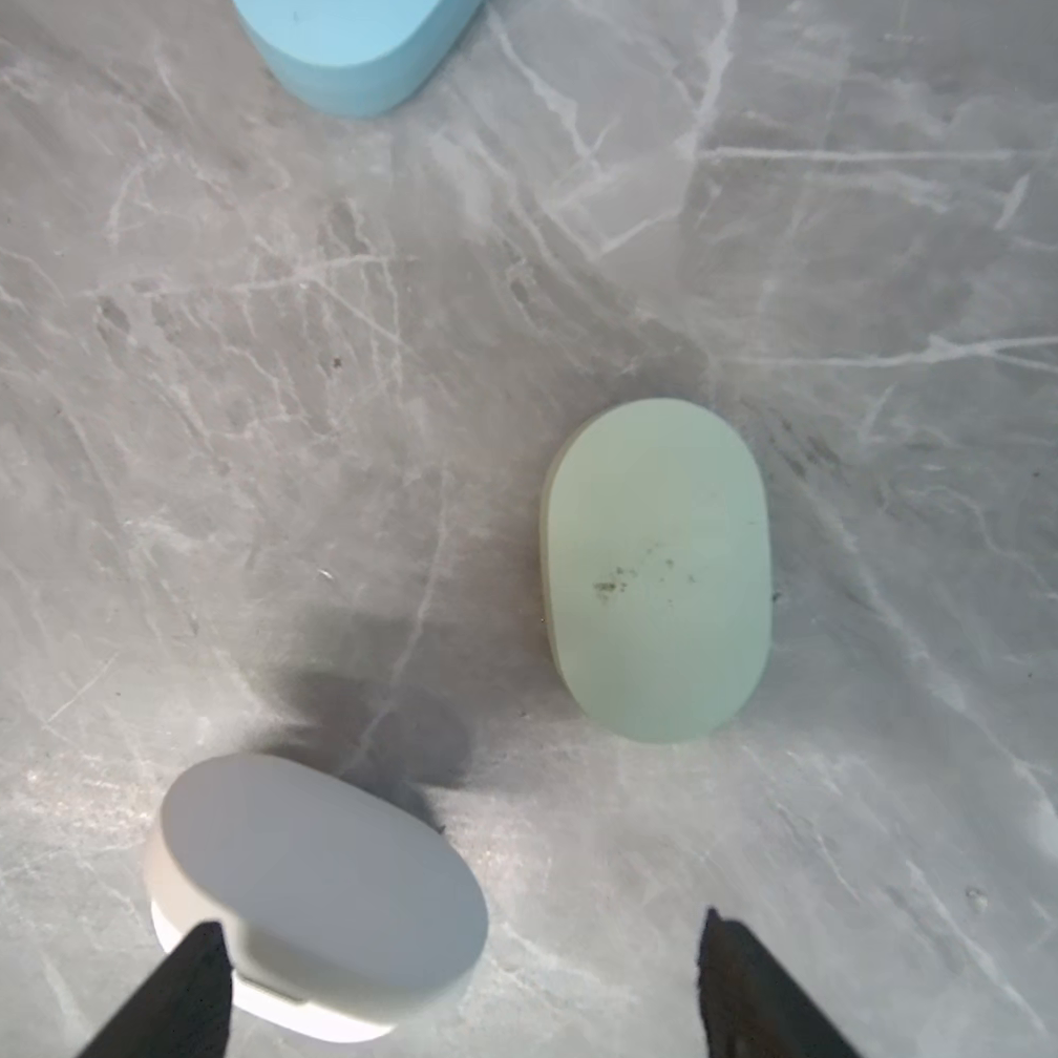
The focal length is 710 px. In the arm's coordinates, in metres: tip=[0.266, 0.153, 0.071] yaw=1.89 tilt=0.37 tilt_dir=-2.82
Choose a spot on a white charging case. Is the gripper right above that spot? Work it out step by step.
White charging case: at (339, 891)
Spot straight below the gripper: (472, 778)
Error right in the picture ≈ -0.022 m
Error up in the picture ≈ -0.003 m
Picture right, in the arm's axes = (cos(yaw), sin(yaw)) = (cos(1.89), sin(1.89)) = (-0.314, 0.949)
Picture up, in the arm's axes = (-sin(yaw), cos(yaw)) = (-0.949, -0.314)
Move = error right * picture right + error up * picture up = -0.022 * (-0.314, 0.949) + (-0.003) * (-0.949, -0.314) = (0.010, -0.020) m
New position = tip + move = (0.266, 0.153) + (0.010, -0.020) = (0.276, 0.133) m
Length of the move = sqrt(0.010^2 + (-0.020)^2) = 0.022 m
Lined up (within 0.02 m)? 0.022 >= 0.02, so no
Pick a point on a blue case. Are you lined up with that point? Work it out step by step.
Blue case: at (354, 16)
Spot straight below the gripper: (472, 778)
Error right in the picture ≈ -0.021 m
Error up in the picture ≈ 0.132 m
Picture right, in the arm's axes = (cos(yaw), sin(yaw)) = (cos(1.89), sin(1.89)) = (-0.314, 0.949)
Picture up, in the arm's axes = (-sin(yaw), cos(yaw)) = (-0.949, -0.314)
Move = error right * picture right + error up * picture up = -0.021 * (-0.314, 0.949) + 0.132 * (-0.949, -0.314) = (-0.119, -0.061) m
New position = tip + move = (0.266, 0.153) + (-0.119, -0.061) = (0.147, 0.092) m
Length of the move = sqrt((-0.119)^2 + (-0.061)^2) = 0.134 m
Lined up (within 0.02 m)? 0.134 >= 0.02, so no
